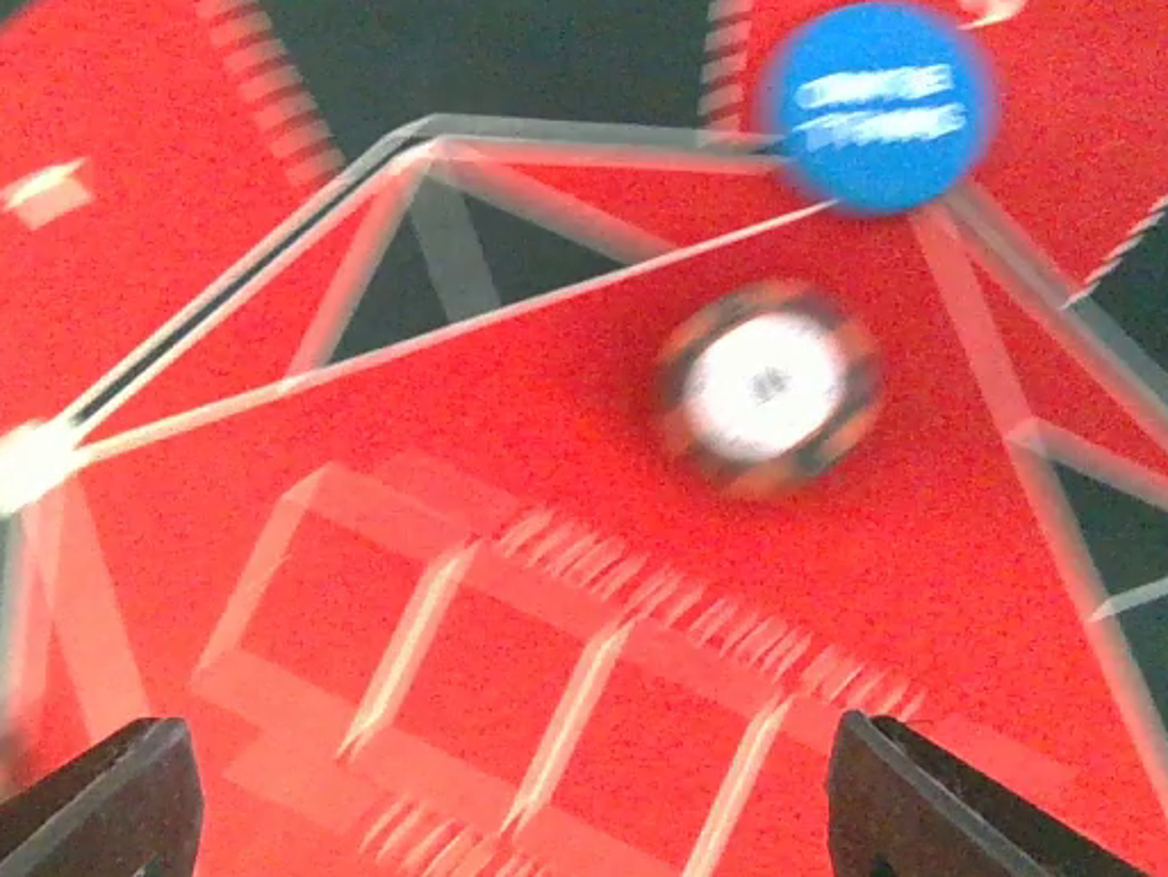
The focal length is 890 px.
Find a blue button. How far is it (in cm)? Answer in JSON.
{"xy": [877, 94], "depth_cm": 19.4}
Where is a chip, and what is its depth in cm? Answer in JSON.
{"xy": [770, 374], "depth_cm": 17.4}
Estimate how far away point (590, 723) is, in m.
0.184
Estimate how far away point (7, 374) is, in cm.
19.4
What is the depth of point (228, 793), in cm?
18.4
